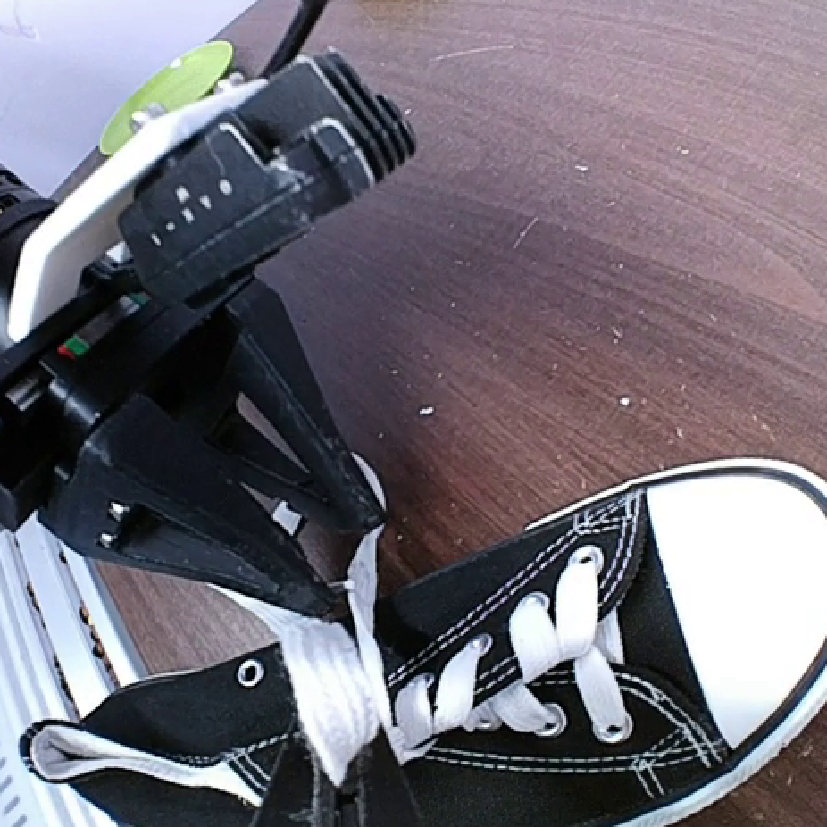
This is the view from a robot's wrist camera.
Input: The white toe cap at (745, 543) is the target. How far do I shift sideways and vertically to align, in mm?
Output: 95 millimeters to the right, 11 millimeters up
Input: By how much, and which way, is the shoe at (595, 676) off to the side of the gripper, in mm?
Output: 59 millimeters to the right
Input: In the direction the gripper is pointing, how far off is the white toe cap, in mm?
Output: About 30 millimeters
Input: Does the TCP fall short of the shoe at (595, 676) after 10 millimeters along its heading? Reply YES or NO.
Output: YES
